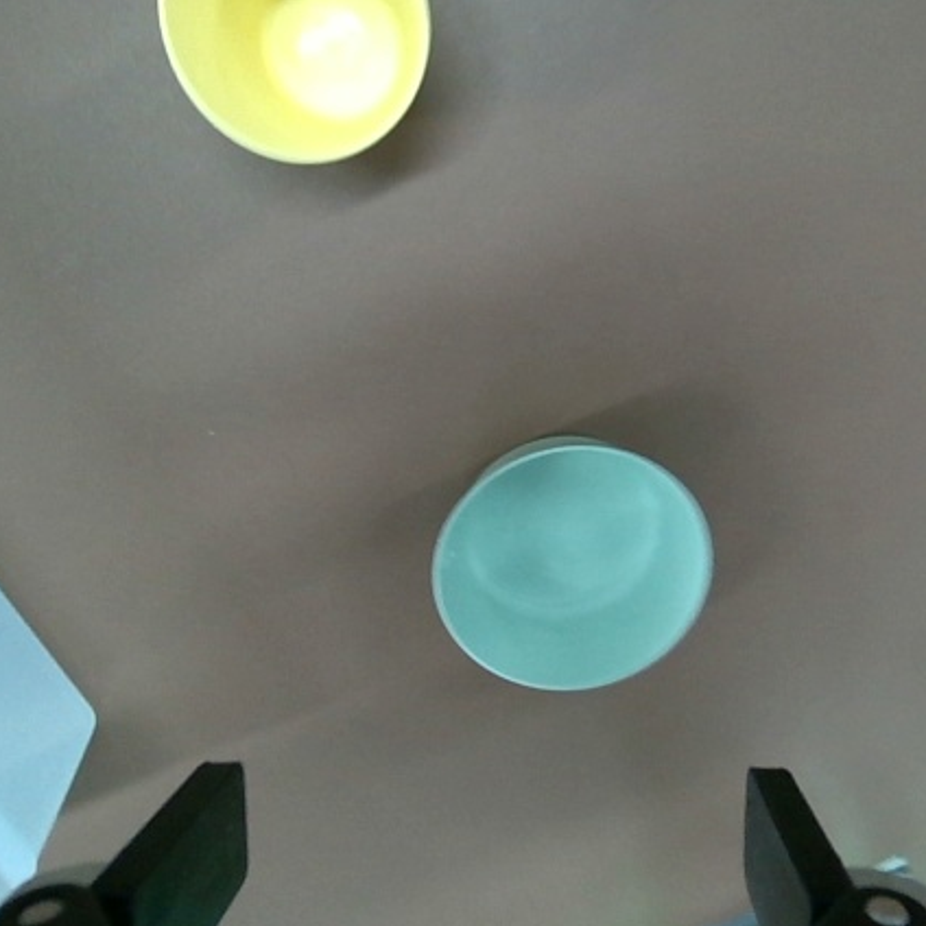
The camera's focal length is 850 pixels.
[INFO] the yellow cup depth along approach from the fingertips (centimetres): 16.7
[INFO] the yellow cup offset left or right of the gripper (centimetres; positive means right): -8.5
